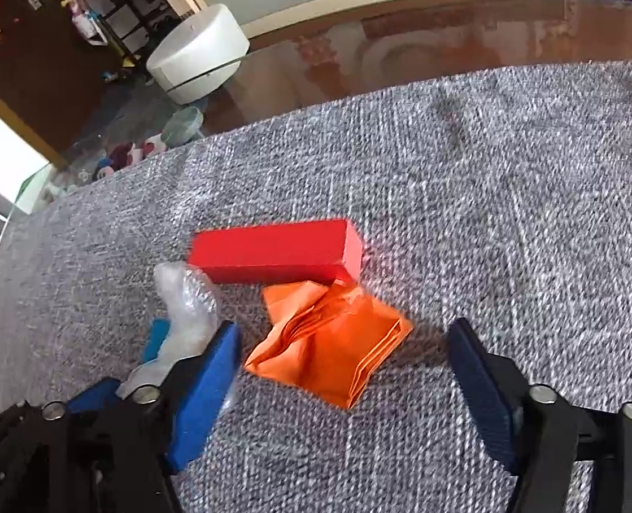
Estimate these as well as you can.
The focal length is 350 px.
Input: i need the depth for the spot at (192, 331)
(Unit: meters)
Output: approx. 0.127 m
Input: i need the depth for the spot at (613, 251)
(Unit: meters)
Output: approx. 0.102 m
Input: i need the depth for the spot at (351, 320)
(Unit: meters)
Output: approx. 0.115 m
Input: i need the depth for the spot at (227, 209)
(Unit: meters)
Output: approx. 0.193 m
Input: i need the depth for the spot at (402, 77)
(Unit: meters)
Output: approx. 0.197 m
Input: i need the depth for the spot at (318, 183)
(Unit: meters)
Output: approx. 0.175 m
